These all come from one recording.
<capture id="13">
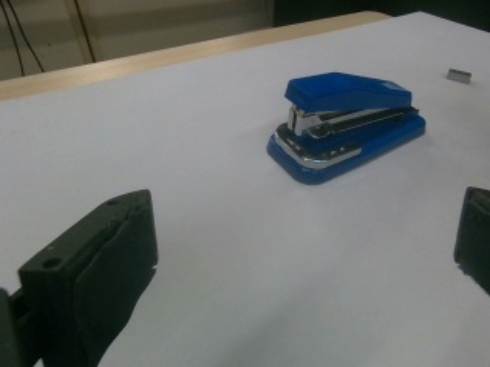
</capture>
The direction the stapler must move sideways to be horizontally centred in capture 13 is left.
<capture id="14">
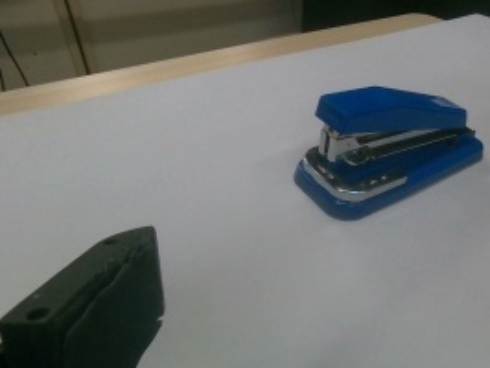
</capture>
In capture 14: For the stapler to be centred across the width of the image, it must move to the left.
